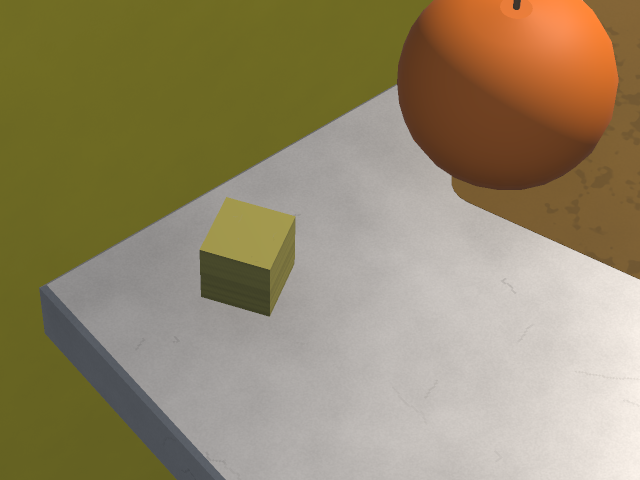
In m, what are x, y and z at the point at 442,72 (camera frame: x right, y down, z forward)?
(0.042, -0.057, 0.732)

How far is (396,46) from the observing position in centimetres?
111.1

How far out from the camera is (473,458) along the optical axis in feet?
2.297

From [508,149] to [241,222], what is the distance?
95 mm

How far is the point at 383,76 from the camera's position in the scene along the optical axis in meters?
1.121

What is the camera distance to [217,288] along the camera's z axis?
2.410 ft

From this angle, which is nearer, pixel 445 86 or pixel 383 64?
pixel 445 86

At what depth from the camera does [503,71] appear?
72.4 cm

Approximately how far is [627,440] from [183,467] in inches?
5.81

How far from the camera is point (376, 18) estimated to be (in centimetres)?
108.3

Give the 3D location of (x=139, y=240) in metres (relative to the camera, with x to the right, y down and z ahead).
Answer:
(-0.064, 0.000, 0.757)

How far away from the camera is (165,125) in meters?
1.023

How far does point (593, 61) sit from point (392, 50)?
38.2 centimetres

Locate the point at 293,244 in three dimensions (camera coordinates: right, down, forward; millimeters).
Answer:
(-9, 2, 742)

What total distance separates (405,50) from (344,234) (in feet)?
0.225

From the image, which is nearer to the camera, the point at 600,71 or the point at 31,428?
the point at 600,71

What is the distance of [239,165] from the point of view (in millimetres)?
1085

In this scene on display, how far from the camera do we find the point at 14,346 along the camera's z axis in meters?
1.056

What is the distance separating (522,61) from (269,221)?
0.102 meters

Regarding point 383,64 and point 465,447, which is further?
point 383,64

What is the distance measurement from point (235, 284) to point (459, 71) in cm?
10.5
